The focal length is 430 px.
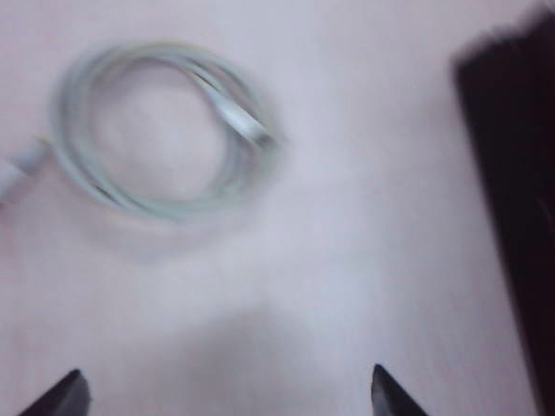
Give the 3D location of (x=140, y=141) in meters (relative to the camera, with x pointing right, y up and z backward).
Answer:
(-0.056, 0.027, -0.175)

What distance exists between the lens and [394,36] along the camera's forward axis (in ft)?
0.659

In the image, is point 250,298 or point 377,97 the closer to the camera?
point 250,298

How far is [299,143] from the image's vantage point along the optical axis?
18.5cm

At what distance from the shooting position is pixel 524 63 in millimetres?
172

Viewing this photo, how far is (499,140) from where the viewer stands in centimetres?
18.1

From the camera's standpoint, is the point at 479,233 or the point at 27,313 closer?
the point at 27,313

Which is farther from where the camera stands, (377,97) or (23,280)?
(377,97)

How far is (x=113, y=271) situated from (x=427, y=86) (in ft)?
0.522

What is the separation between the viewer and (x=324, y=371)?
0.567ft

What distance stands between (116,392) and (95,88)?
0.119 metres

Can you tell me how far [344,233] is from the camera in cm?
18.3

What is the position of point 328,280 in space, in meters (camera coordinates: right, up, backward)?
(0.021, -0.030, -0.179)

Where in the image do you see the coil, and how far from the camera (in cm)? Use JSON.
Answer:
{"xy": [160, 128], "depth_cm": 17.7}

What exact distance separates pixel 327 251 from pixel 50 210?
111 mm

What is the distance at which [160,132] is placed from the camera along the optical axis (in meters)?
0.176

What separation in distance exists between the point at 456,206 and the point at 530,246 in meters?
0.033

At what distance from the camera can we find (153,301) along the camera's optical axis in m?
0.166
